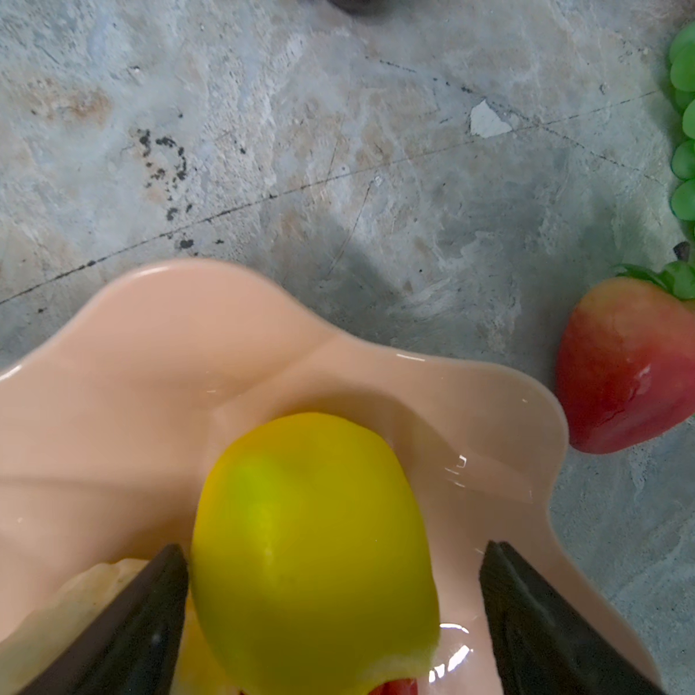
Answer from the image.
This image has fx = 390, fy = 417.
Euclidean distance to the gripper's fingertips: which is smaller, that of the salmon-pink fruit bowl at x=63, y=421 or that of the strawberry at x=634, y=366? Name the object.
the salmon-pink fruit bowl
If the strawberry at x=634, y=366 were slid to the yellow lemon at x=304, y=542, which way would it move in the image, down or up?
down
From the camera's view, to reach the strawberry at x=634, y=366, which way must the yellow lemon at x=304, y=542 travel horizontally?
right
Answer farther or closer: relative to the camera, which way must the strawberry at x=634, y=366 move to reach the yellow lemon at x=304, y=542?
closer
